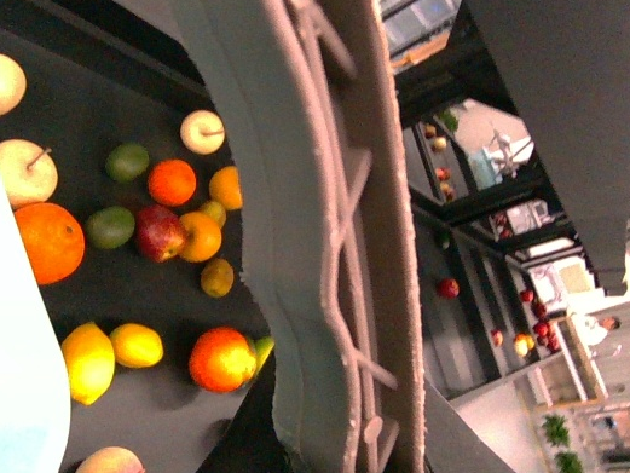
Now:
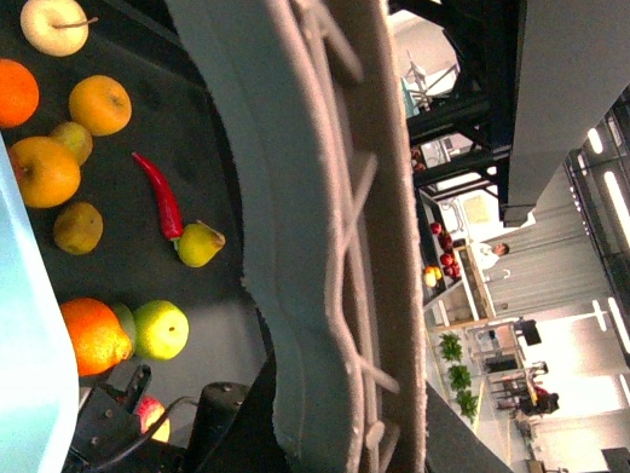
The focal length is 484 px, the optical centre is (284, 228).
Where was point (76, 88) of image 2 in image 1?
[215, 176]
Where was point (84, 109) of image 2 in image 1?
[220, 191]
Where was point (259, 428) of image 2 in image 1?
on the gripper
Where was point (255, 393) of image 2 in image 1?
on the gripper
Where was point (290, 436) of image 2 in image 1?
on the gripper
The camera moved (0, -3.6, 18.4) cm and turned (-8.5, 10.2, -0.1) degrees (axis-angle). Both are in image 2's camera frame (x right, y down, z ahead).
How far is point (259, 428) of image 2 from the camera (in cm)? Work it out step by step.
In image 1: it moves with the camera, so can't triangulate
Estimated depth ≈ 6.9 cm
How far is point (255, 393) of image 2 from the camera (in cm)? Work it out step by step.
In image 1: it moves with the camera, so can't triangulate
Estimated depth ≈ 7.6 cm
